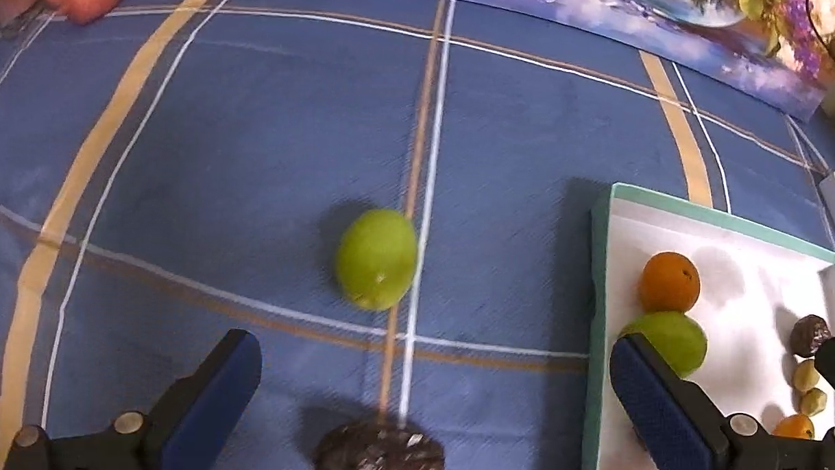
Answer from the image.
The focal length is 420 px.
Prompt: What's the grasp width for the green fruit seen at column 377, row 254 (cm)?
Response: 3.6

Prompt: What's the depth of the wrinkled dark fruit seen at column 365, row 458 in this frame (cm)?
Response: 14.3

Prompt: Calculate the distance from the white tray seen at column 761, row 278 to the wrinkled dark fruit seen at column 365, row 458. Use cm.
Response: 30.4

